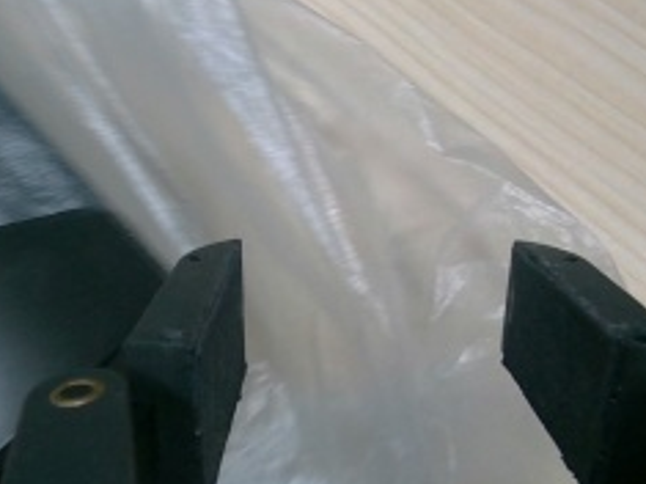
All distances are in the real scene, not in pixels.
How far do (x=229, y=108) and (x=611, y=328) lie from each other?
0.472ft

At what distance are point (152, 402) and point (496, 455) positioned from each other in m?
0.114

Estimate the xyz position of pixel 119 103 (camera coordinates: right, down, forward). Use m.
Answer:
(-0.064, -0.044, 0.188)

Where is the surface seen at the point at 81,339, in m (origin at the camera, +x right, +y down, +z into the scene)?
(-0.059, 0.024, 0.145)

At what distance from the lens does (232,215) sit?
17.7cm

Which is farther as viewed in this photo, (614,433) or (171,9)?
(171,9)

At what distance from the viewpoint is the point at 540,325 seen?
90 mm

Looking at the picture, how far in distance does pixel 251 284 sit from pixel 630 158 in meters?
0.127

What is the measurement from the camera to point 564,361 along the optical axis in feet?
0.271

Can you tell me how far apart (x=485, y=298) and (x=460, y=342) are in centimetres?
1.5

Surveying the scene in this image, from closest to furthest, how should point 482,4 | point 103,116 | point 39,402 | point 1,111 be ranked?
point 39,402, point 1,111, point 103,116, point 482,4

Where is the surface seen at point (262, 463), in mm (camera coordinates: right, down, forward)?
(-16, 57, 154)

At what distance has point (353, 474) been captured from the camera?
0.153 metres

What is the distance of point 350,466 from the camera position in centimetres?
15.4

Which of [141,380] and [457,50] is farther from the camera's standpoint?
[457,50]

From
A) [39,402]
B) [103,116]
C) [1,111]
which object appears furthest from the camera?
[103,116]

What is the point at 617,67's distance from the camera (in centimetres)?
20.4

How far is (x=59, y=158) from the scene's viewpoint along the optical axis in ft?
0.526

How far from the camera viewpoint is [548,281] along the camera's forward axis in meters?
0.088

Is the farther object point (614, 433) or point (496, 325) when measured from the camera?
point (496, 325)

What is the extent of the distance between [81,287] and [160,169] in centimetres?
4.6

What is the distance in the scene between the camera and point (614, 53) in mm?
207
